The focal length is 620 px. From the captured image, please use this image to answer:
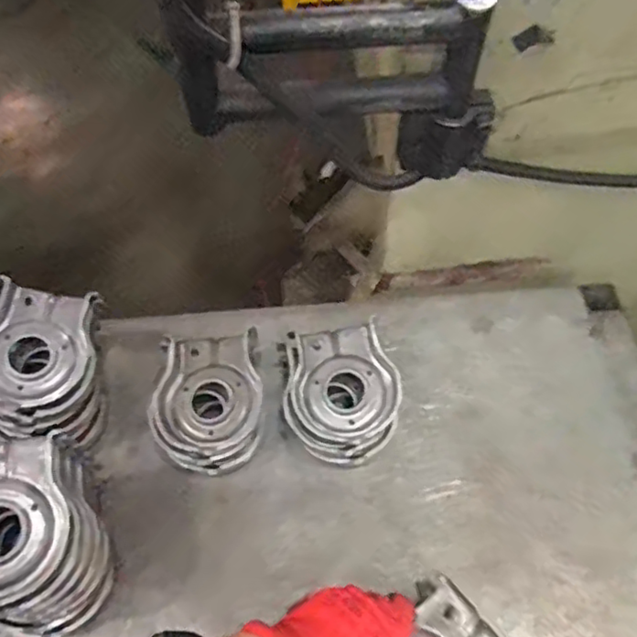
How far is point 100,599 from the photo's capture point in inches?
21.05

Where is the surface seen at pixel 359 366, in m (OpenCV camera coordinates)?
(0.041, 0.048, 0.615)

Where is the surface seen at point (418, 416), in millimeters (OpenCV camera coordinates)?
(102, 100, 627)

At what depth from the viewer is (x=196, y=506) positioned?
23.61 inches

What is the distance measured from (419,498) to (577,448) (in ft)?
0.56

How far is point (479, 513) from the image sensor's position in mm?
587

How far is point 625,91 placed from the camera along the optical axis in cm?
51.0

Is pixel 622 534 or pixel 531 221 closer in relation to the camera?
pixel 622 534

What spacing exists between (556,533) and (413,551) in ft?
0.44

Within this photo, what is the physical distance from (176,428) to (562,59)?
46.2 centimetres

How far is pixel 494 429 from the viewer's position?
24.74 inches

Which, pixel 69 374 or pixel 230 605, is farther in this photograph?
pixel 69 374

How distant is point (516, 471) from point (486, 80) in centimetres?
36.6

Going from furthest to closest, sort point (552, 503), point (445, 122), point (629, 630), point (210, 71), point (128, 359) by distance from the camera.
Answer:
point (128, 359) > point (552, 503) > point (629, 630) > point (445, 122) > point (210, 71)

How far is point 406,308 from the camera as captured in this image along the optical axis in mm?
699

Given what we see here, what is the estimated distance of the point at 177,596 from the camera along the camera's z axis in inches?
21.68

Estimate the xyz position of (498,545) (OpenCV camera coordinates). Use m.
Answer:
(0.167, 0.210, 0.571)

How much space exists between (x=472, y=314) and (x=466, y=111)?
0.28 metres

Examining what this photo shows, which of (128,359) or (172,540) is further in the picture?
(128,359)

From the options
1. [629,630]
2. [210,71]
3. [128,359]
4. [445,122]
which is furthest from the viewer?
[128,359]

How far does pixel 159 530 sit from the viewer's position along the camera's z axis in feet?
1.94

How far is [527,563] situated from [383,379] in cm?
21.2

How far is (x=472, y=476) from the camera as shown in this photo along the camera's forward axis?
605 millimetres
